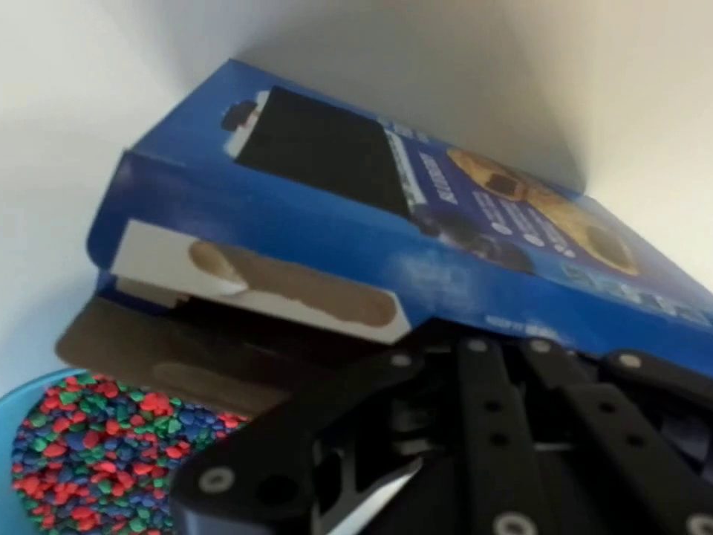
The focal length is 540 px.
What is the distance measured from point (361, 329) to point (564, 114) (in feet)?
0.672

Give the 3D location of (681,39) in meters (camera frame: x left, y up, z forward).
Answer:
(-0.159, 0.111, 0.262)

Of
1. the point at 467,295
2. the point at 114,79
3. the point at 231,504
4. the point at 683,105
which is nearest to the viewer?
the point at 231,504

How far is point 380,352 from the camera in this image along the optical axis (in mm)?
123

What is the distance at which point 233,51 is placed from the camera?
249mm

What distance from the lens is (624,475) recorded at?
7.9cm

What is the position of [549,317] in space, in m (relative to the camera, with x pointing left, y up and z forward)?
(-0.048, -0.012, 0.133)

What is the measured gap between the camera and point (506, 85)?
264mm

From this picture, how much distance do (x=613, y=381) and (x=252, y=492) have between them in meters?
0.079

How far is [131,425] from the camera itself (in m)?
0.286

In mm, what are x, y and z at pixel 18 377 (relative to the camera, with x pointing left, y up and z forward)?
(186, -61, 308)

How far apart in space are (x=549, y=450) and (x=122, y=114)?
0.780 feet

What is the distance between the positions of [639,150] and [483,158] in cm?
8.7

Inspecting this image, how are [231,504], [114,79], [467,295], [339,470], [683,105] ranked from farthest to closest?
[683,105] > [114,79] > [467,295] > [339,470] > [231,504]

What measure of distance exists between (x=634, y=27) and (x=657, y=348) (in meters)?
0.189

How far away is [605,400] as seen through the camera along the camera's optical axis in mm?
98

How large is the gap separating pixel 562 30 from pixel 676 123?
0.082 meters

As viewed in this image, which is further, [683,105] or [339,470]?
[683,105]

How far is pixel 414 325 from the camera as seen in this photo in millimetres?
124

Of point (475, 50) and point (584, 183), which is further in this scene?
point (584, 183)

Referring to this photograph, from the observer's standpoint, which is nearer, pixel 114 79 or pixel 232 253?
pixel 232 253

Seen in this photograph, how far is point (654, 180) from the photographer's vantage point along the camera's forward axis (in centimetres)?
29.1

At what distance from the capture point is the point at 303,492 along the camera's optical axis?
0.086 metres
